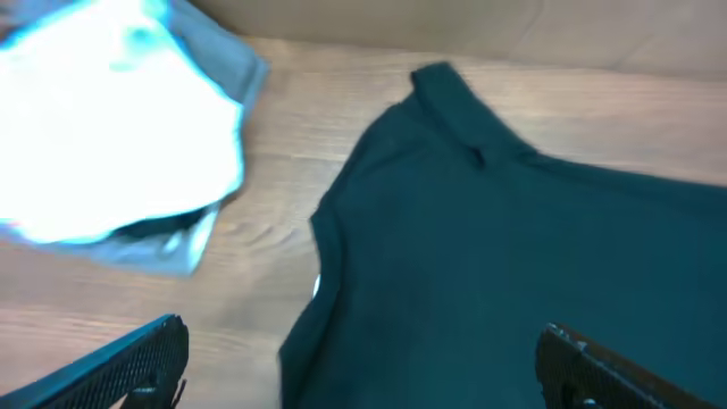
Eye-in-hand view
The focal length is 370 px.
The gap from the gripper tips to the dark fabric at (489, 239) is around 38 cm.
